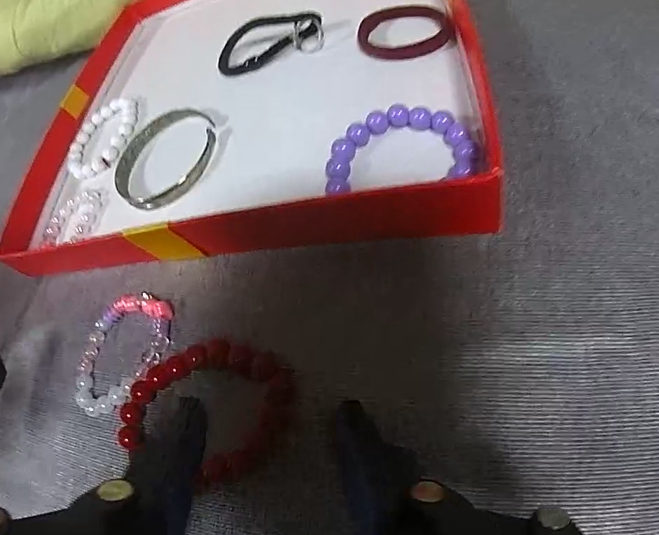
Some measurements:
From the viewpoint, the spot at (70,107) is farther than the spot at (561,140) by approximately 10.9 centimeters.
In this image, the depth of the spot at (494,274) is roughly 13.6 centimeters.
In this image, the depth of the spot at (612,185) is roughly 13.8 centimeters.
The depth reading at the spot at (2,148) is 33.8 centimeters.
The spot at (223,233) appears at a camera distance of 15.9 centimeters.
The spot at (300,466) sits 12.4 centimeters from the camera.
